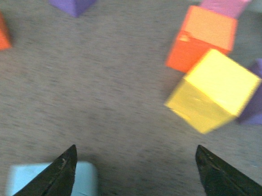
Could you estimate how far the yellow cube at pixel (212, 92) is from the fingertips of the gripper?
99 millimetres

